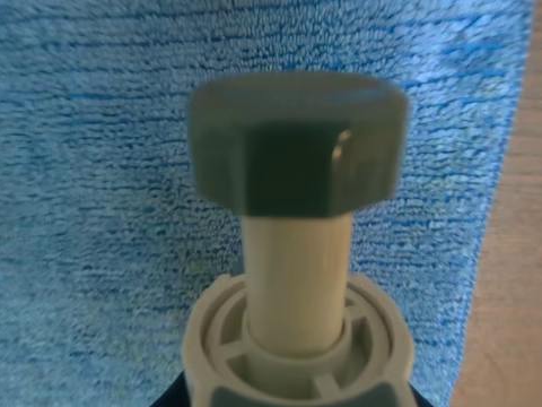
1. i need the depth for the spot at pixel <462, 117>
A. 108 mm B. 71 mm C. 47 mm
A. 108 mm
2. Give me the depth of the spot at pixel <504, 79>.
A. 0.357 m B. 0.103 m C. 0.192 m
B. 0.103 m
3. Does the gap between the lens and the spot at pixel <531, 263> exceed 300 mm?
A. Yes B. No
B. No
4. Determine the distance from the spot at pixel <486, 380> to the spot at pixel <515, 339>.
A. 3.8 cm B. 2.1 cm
B. 2.1 cm
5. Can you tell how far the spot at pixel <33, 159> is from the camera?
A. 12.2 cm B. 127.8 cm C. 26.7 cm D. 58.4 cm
A. 12.2 cm
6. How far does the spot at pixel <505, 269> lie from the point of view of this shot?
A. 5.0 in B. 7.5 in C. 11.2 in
A. 5.0 in
